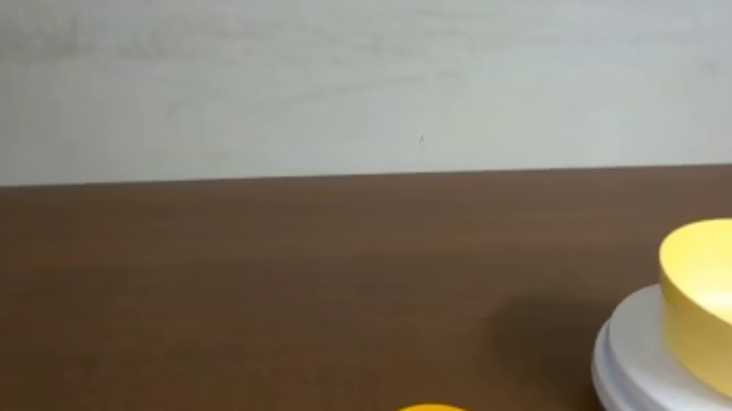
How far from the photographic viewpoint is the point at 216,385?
0.367 metres

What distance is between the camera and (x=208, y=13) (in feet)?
1.838

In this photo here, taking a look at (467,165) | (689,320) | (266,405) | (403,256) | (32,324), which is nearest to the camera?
(689,320)

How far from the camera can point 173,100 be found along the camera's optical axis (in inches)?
23.09

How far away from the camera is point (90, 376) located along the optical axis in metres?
0.370

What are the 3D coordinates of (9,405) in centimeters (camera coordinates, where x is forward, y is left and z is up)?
(34.7, 19.1, -10.7)

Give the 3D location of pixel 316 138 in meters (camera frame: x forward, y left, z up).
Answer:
(0.616, 0.045, 0.060)

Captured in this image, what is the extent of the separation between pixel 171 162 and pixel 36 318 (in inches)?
8.73

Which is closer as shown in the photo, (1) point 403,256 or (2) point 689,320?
(2) point 689,320

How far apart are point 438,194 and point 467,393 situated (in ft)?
0.853

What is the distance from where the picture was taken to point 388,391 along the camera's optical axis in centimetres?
36.6

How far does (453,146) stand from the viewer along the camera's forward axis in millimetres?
636

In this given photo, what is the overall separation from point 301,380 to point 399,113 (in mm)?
310

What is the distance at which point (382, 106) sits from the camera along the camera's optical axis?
2.004 ft

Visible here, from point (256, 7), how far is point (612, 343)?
38.5 cm

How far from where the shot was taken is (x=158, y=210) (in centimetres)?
56.3

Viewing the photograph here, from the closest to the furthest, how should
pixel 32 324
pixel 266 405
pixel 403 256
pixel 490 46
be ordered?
pixel 266 405 → pixel 32 324 → pixel 403 256 → pixel 490 46

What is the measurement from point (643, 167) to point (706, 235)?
1.052ft

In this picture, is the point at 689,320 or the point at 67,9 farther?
the point at 67,9

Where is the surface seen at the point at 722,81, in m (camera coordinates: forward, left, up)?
(0.640, -0.331, 0.114)

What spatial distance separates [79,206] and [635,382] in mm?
452

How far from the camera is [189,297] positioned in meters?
0.444

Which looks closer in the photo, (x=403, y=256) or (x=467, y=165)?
(x=403, y=256)
